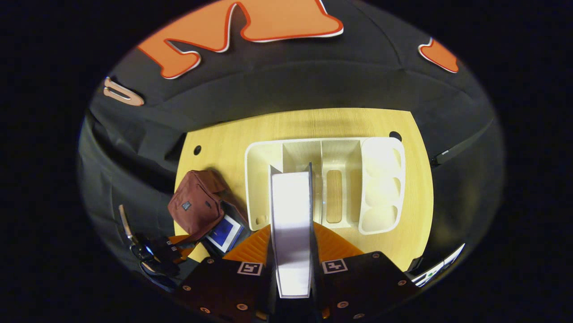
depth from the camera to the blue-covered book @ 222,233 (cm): 42.1
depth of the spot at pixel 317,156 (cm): 36.0
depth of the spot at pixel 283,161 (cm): 30.4
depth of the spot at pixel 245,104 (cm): 39.7
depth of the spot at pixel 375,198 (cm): 24.9
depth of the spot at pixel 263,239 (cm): 10.5
